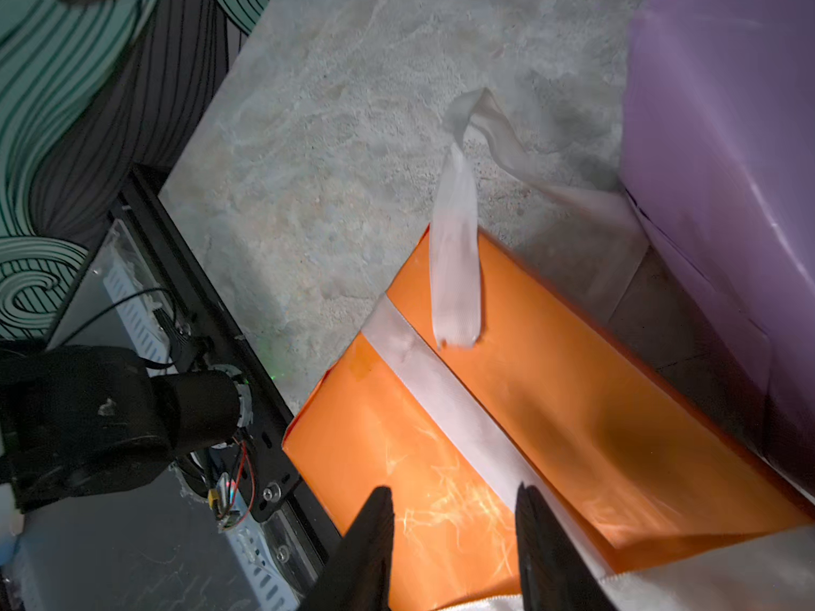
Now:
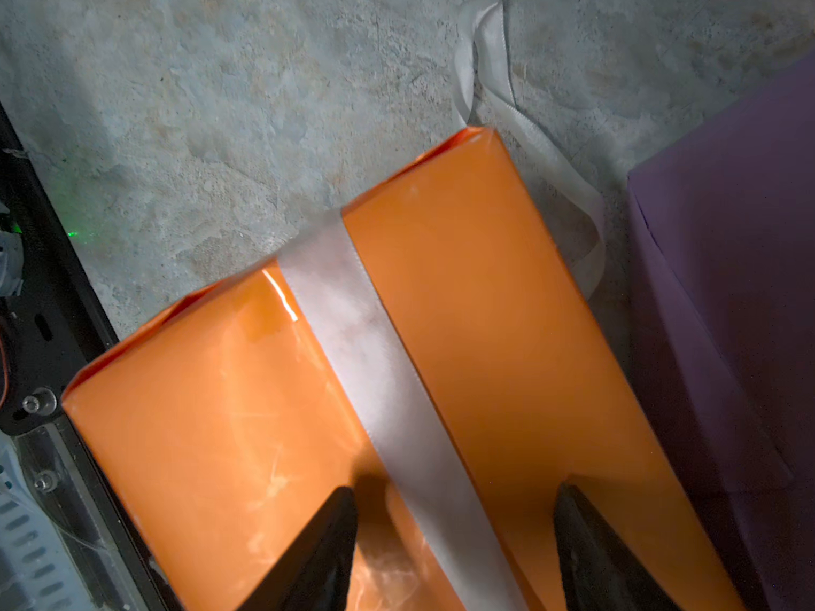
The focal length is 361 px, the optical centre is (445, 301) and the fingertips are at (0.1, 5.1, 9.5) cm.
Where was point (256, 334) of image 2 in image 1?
[360, 376]
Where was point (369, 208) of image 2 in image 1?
[397, 282]
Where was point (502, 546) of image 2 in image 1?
[543, 480]
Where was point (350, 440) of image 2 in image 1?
[423, 425]
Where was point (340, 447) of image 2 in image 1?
[419, 432]
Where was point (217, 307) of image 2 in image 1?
[339, 369]
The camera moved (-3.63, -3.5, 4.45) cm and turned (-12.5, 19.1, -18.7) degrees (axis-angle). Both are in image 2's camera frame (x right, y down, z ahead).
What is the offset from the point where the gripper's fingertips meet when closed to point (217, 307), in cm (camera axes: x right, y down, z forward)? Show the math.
Same point in image 1: (339, 369)
Lens distortion: small, but non-square pixels can throw off triangulation
Depth ≈ 9.5 cm
Right of the camera = (x - centre x) · depth / focal length = (217 - 445) · 9.5 / 361 = -6.0 cm
Down from the camera = (y - centre y) · depth / focal length = (307 - 301) · 9.5 / 361 = 0.2 cm
Offset = (right, down, depth) - fingertips = (-6.0, 0.2, 9.5) - (0.1, 5.1, 9.5) = (-6.1, -4.9, 0.0) cm
Between the fingers? no
